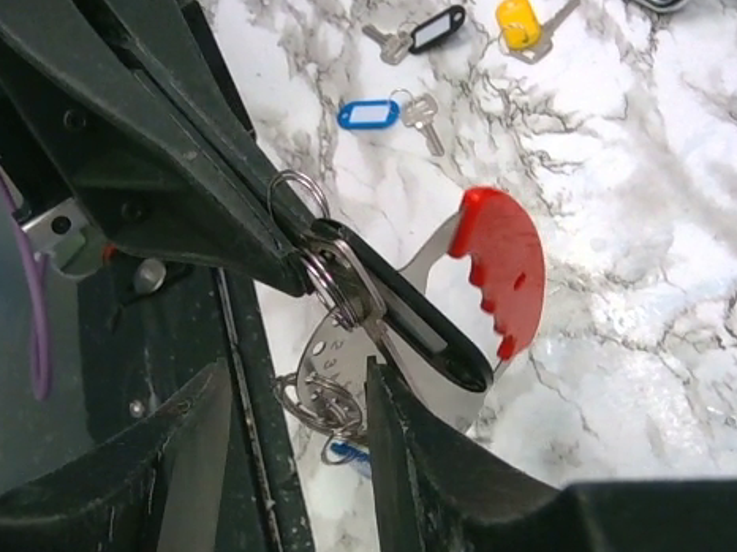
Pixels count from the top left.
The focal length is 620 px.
Of the spot at (399, 22) and the spot at (669, 149), is the latter farther from the camera? Reply YES or NO.
NO

How far is the spot at (2, 83) from where the picture was taken? Reply in plain English.
Roughly 150 millimetres.

Tell which is farther away: the spot at (489, 130) or the spot at (366, 313). Reply in plain English.
I'd go with the spot at (489, 130).

Could you figure out which of the spot at (92, 374) and the spot at (628, 276) is farther away? Reply in plain English.
It's the spot at (92, 374).

Estimate how far the spot at (628, 276) lies from the spot at (366, 313) in the physical scene. Reply in plain English.
239 millimetres or so.

